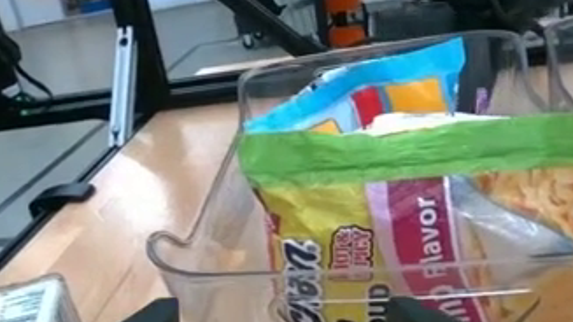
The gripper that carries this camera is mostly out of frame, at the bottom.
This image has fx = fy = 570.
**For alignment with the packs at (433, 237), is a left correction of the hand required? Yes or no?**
no

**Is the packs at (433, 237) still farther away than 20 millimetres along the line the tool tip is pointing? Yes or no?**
yes

